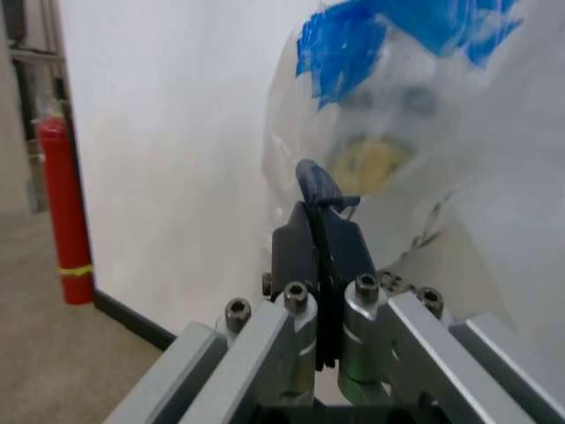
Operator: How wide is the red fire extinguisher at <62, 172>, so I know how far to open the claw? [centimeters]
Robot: It measures about 9.3 centimetres.
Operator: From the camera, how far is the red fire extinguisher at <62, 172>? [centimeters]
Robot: Roughly 80.2 centimetres from the viewpoint.
